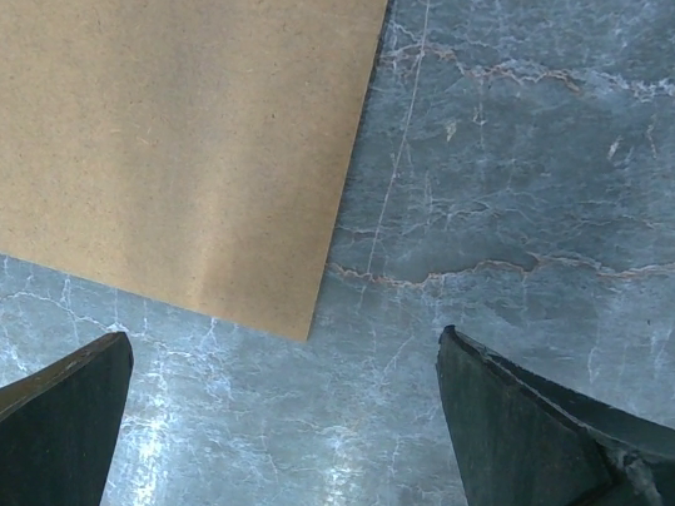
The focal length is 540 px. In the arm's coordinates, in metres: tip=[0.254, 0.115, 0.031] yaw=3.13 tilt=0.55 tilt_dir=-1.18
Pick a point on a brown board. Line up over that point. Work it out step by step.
Brown board: pixel (100, 124)
Spot straight below the gripper: (300, 308)
Gap right in the picture ≈ -0.062 m
Gap up in the picture ≈ 0.055 m
Picture right, in the arm's axes = (cos(yaw), sin(yaw)) = (cos(3.13), sin(3.13)) = (-1.000, 0.012)
Picture up, in the arm's axes = (-sin(yaw), cos(yaw)) = (-0.012, -1.000)
Move = gap right × picture right + gap up × picture up = -0.062 × (-1.000, 0.012) + 0.055 × (-0.012, -1.000) = (0.061, -0.056) m
New position = tip + move = (0.254, 0.115) + (0.061, -0.056) = (0.315, 0.059) m
Distance to move = √(0.061² + (-0.056)²) = 0.083 m
Lined up before moving (within 0.02 m)? 0.083 ≥ 0.02, so no
